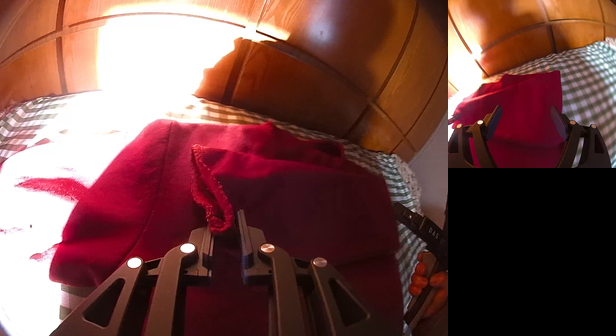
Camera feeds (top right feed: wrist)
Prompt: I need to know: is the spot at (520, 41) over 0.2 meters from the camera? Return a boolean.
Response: True

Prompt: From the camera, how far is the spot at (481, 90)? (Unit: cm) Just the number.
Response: 27.7

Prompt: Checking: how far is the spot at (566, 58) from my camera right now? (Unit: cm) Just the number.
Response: 27.1

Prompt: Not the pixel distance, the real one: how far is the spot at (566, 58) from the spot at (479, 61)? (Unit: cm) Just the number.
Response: 41.2

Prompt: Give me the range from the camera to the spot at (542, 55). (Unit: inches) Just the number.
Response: 14.7

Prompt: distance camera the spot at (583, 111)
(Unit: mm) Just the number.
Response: 145

